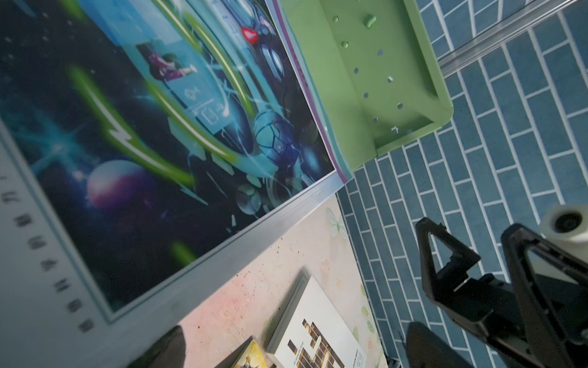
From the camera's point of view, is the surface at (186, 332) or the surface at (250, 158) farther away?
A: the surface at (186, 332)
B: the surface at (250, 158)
A
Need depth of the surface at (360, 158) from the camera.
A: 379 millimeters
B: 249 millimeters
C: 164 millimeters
B
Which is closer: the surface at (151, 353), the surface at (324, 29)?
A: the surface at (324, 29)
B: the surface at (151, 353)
B
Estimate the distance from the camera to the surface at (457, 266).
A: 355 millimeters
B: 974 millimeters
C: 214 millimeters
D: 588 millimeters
C
